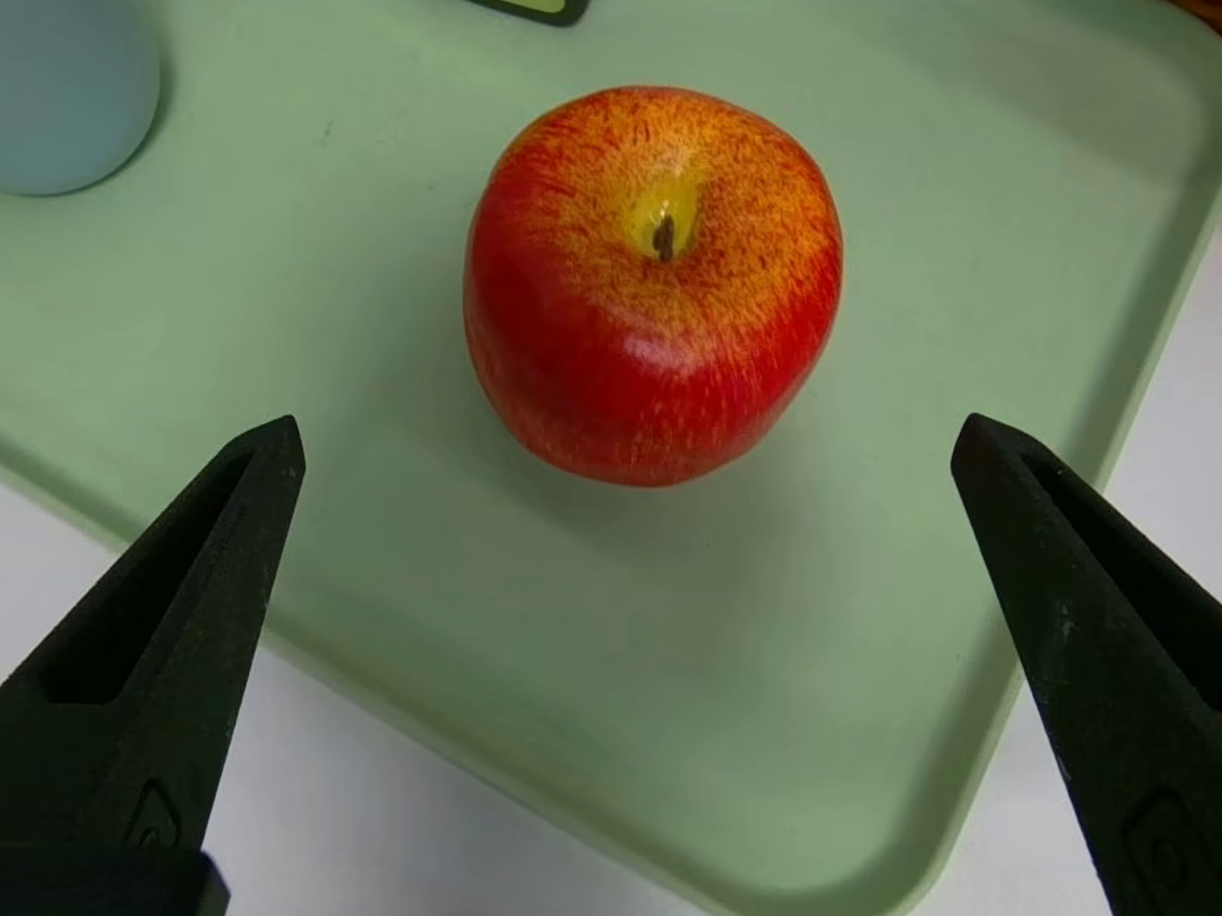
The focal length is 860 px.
Question: Would you mind estimating how wide the apple is? No need to be exact.
Answer: 3 inches

Question: In this picture, how far from the camera is the apple? No need to be exact.
Answer: 6 inches

